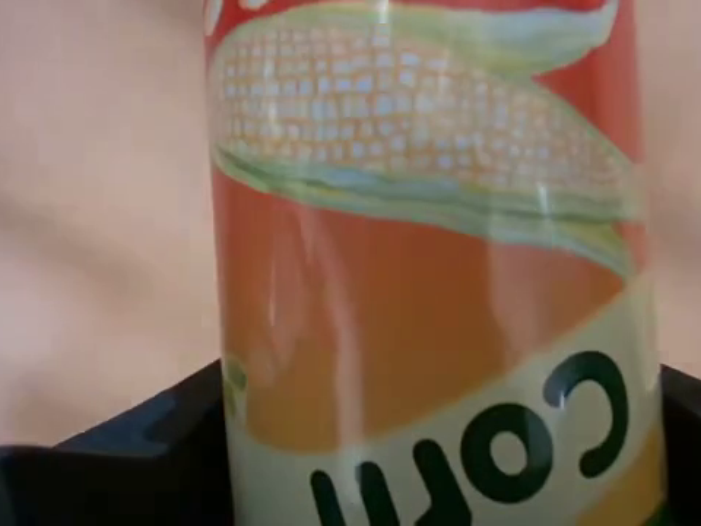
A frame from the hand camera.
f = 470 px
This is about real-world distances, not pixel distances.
**Please estimate how far the spot at pixel (327, 215) lies from the spot at pixel (156, 371).**
approx. 8 in

**How far into the scene is the spot at pixel (156, 371), counting from the camera?**
approx. 10 in

**From this vantage point, how far off is the spot at pixel (671, 389)?**
approx. 3 in

**Okay, the spot at pixel (177, 130) versus the spot at pixel (327, 215): which one's closer to the camera?**
the spot at pixel (327, 215)

